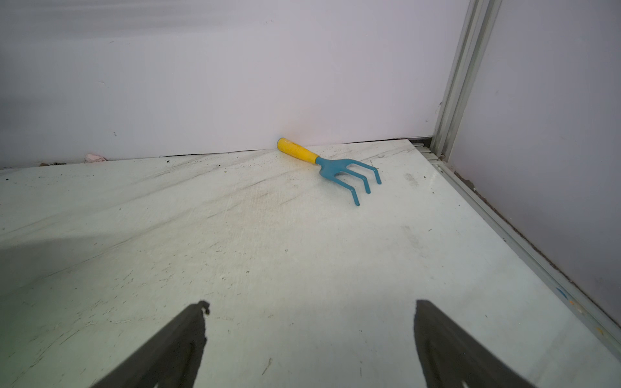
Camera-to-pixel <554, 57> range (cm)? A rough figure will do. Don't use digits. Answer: Twenty-seven centimetres.
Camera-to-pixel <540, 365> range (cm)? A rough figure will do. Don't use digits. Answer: Seventeen centimetres.
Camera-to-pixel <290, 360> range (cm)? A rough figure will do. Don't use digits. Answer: Eighteen centimetres.
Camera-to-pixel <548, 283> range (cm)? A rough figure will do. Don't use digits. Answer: Twenty-three centimetres.
